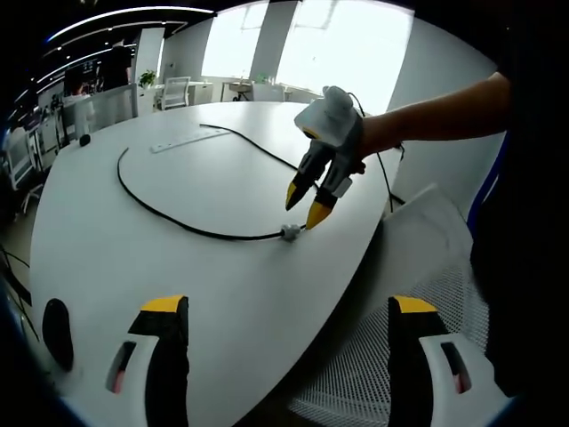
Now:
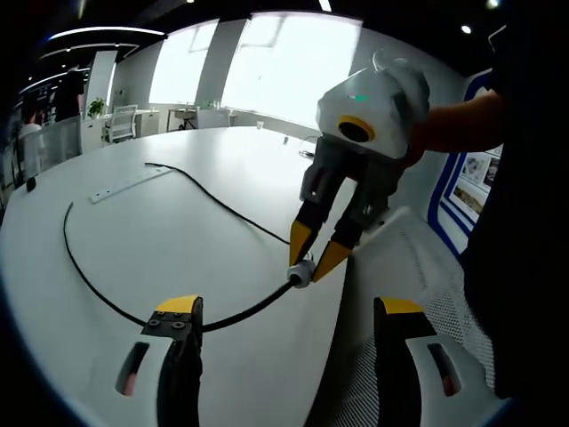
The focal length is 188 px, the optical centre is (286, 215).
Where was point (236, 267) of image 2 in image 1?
[280, 209]
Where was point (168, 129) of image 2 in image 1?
[222, 100]
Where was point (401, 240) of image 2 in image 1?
[426, 212]
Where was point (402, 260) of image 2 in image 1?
[424, 228]
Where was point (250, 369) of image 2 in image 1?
[274, 287]
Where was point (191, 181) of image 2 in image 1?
[248, 142]
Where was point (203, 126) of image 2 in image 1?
[258, 99]
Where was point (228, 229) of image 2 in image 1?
[277, 181]
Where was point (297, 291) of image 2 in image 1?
[328, 236]
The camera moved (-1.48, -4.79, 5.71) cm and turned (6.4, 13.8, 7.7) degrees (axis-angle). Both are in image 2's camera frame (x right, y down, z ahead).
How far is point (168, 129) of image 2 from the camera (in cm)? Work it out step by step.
In image 1: (222, 100)
Lens distortion: too large to triangulate
Depth ≈ 279.6 cm
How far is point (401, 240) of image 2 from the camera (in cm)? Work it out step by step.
In image 1: (426, 212)
Lens distortion: too large to triangulate
Depth ≈ 29.8 cm
